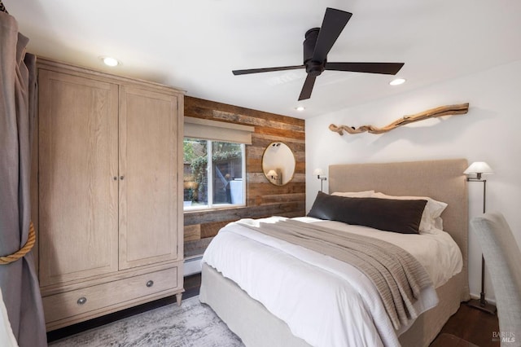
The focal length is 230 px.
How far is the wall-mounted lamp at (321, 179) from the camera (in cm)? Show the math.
Opposite edges: (314, 169), (322, 191)
Actual span ≈ 38.4 cm
Span in pixels = √((322 − 314)² + (191 − 169)²) = 23 px
Distance from the camera = focal length × actual span ÷ span in pixels = 230 × 38.4 ÷ 23 = 384.0 cm
